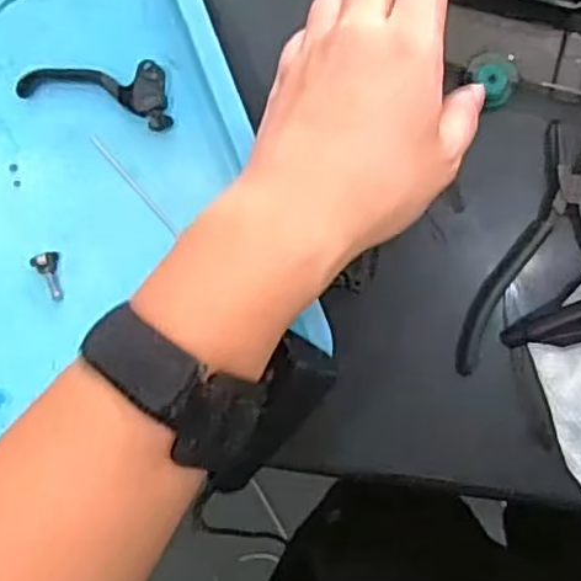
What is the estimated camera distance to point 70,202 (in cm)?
45.8

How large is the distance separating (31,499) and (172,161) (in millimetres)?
237

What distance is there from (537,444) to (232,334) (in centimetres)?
25.3

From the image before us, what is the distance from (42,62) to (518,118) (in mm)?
277

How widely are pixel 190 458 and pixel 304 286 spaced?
0.07 meters

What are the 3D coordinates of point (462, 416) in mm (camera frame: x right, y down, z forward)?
(104, 75, 442)

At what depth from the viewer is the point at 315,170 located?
280 millimetres

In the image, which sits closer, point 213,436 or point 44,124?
point 213,436

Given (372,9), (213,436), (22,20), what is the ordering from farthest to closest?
(22,20)
(372,9)
(213,436)

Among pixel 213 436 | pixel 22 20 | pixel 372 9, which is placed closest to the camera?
pixel 213 436

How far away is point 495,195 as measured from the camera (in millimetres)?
437

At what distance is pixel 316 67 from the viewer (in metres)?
0.30

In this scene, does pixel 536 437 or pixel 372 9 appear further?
pixel 536 437

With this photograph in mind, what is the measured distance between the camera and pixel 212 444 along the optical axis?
0.28 m

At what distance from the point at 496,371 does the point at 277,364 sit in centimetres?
17.7

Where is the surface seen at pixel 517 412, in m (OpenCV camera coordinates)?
(0.137, 0.073, 0.438)

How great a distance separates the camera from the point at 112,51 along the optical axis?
44.4 cm

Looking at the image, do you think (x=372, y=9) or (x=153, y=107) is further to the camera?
(x=153, y=107)

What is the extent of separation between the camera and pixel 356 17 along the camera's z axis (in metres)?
0.31

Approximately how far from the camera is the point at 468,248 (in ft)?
1.44

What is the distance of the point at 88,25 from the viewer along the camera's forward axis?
17.70 inches

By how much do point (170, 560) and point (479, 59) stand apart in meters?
1.24

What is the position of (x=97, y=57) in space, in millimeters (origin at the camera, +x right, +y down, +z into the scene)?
(-107, -133, 443)
